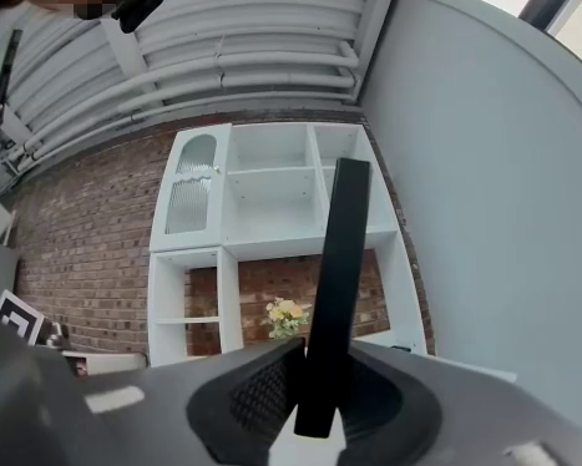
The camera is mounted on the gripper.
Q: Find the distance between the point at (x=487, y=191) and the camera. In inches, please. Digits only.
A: 19.0
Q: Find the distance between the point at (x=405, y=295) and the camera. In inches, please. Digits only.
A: 25.0
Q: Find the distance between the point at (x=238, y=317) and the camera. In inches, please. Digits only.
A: 29.2
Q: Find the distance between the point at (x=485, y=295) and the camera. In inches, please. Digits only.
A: 19.5
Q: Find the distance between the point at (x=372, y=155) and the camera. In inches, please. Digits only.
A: 32.8
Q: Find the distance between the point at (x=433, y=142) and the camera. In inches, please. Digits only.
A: 29.4
